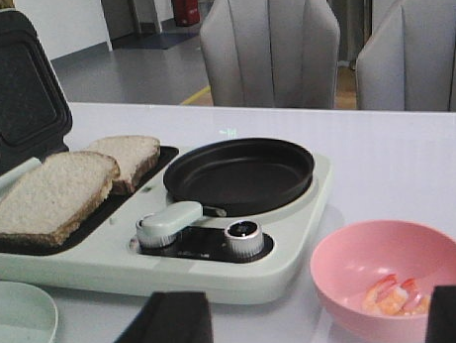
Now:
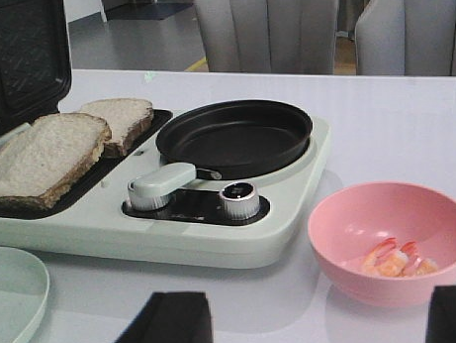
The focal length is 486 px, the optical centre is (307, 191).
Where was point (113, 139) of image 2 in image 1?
[121, 176]
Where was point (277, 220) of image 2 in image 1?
[280, 258]
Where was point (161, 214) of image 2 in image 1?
[168, 251]
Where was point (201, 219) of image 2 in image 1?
[206, 256]
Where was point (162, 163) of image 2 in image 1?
[169, 200]
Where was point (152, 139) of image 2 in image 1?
[160, 176]
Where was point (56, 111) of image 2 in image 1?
[65, 148]
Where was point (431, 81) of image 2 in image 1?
[430, 116]
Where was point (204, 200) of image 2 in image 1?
[209, 238]
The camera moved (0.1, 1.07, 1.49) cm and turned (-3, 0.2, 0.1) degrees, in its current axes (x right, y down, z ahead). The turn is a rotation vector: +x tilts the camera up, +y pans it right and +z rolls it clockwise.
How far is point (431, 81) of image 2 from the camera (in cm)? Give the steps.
Same point in image 1: (430, 116)
Lens distortion: small
Corrected for the turn = (430, 116) rotated by (3, -0.2, -0.1) degrees = (429, 90)
Parallax in y = 90 - 81 = 9 px, too small to triangulate
Estimated depth ~ 84.5 cm
